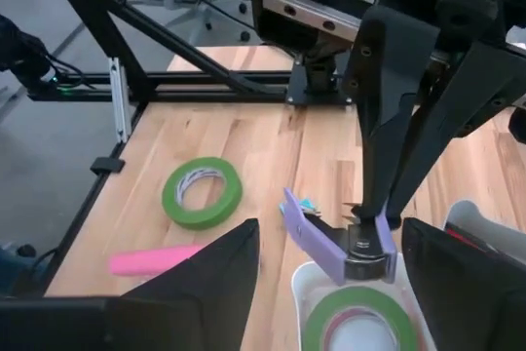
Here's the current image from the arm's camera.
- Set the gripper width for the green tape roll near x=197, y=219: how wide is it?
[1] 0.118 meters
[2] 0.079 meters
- 1
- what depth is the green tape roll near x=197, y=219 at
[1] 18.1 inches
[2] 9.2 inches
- 1
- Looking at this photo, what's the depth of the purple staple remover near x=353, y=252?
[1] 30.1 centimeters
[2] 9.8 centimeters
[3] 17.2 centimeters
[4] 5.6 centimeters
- 2
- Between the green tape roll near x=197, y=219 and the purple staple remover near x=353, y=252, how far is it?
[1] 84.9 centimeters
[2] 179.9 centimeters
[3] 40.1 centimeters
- 3
